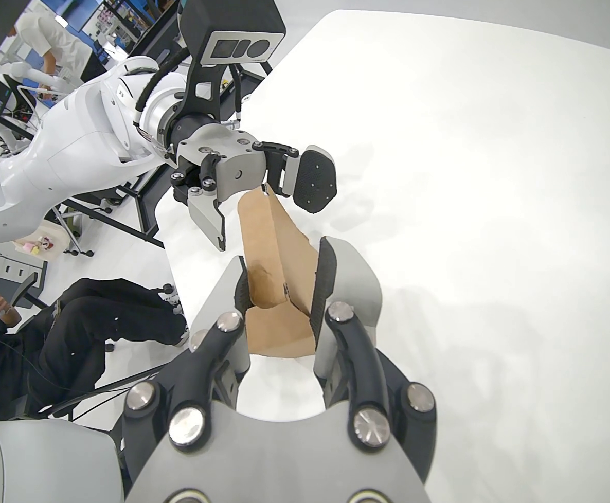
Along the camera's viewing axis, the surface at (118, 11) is 2.01 m out.
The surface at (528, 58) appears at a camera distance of 0.26 m.
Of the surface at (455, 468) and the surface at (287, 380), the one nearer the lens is the surface at (455, 468).
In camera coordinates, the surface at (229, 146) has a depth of 0.22 m.
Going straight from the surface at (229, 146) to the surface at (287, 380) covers 0.25 m.
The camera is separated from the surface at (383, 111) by 0.33 m.
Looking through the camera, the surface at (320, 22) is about 0.47 m away.
